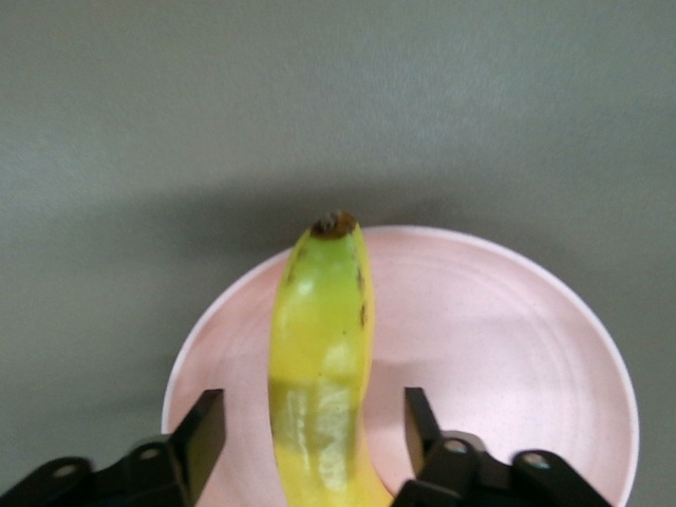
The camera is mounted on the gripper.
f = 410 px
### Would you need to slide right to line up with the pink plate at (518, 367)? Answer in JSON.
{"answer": true}

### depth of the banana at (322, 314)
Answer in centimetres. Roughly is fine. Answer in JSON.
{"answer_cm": 13}

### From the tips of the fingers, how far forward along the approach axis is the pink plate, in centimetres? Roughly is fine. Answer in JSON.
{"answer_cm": 1}

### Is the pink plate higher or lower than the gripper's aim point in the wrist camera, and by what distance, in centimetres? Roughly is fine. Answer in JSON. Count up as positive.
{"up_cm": 1}

